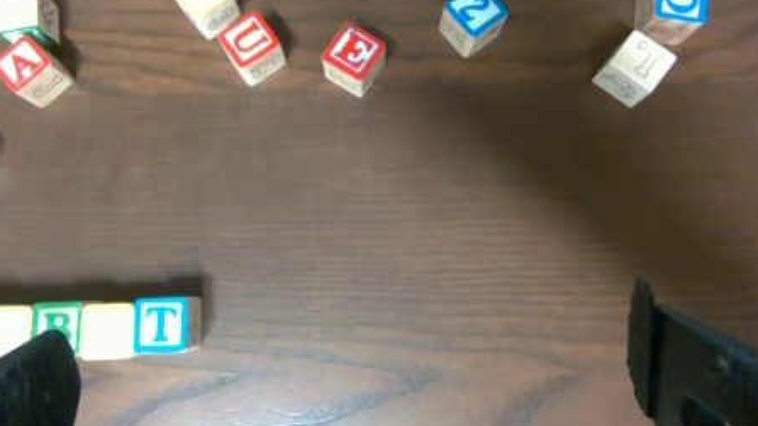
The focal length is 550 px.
Input: The yellow cube at 107,318: how wide in cm? Answer in a sentence.
Output: The span of the yellow cube at 107,318 from edge to edge is 3.1 centimetres.
Input: Where along the depth axis is the yellow cube at 107,318, counting from the camera in cm? Answer in a sentence.
Output: In camera coordinates, the yellow cube at 107,318 has a depth of 30.9 centimetres.
